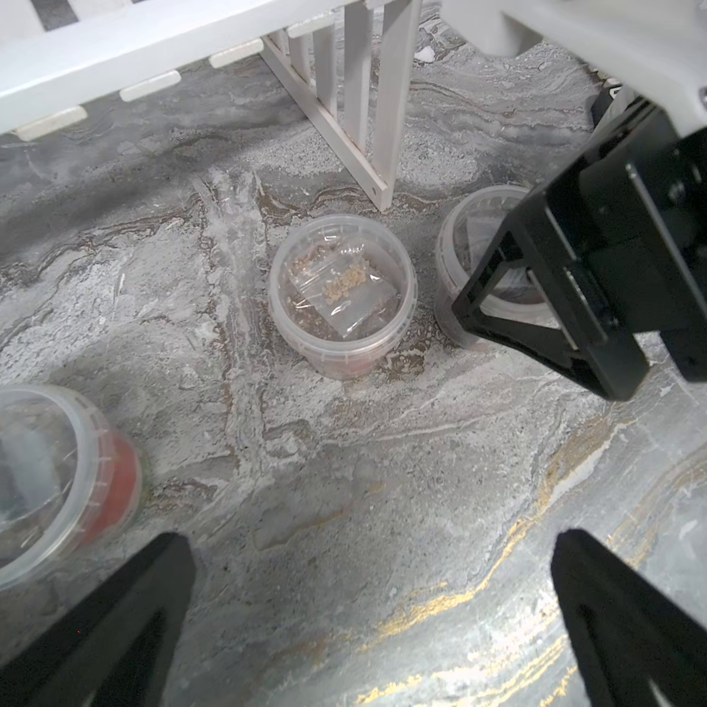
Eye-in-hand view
Q: How much space is there between your fingertips and the container at pixel <18, 482>? A rough figure will do.
A: ~14 centimeters
